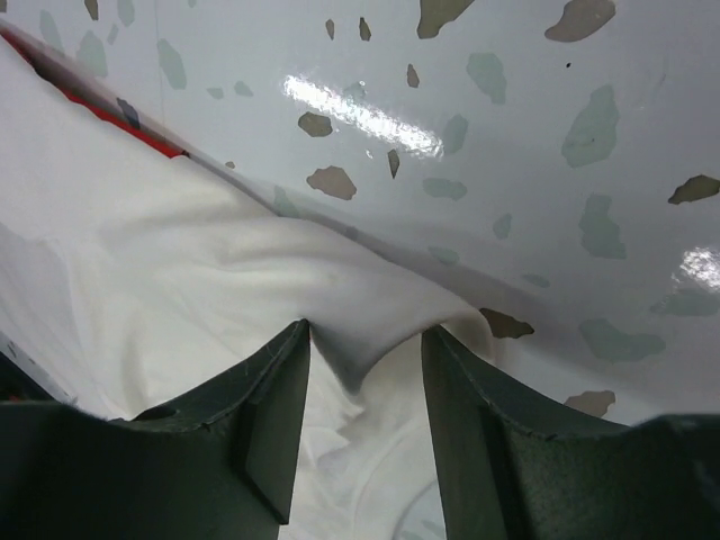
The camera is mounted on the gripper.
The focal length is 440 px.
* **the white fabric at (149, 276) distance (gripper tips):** 13.3 centimetres
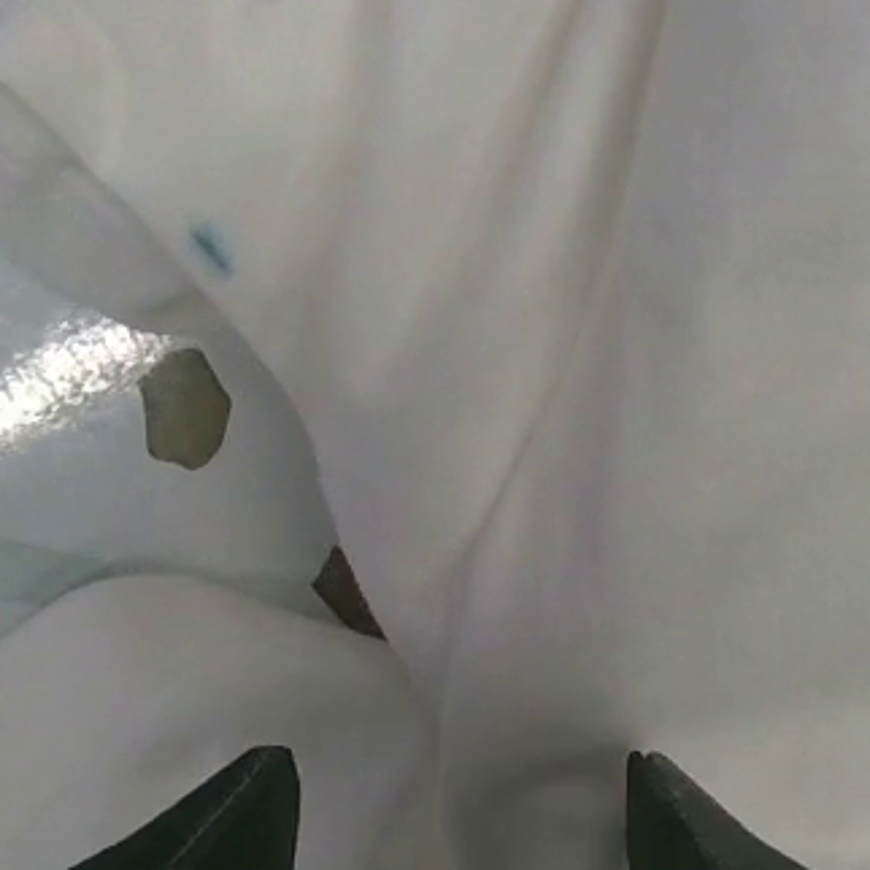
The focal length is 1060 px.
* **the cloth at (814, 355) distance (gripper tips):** 7.7 centimetres
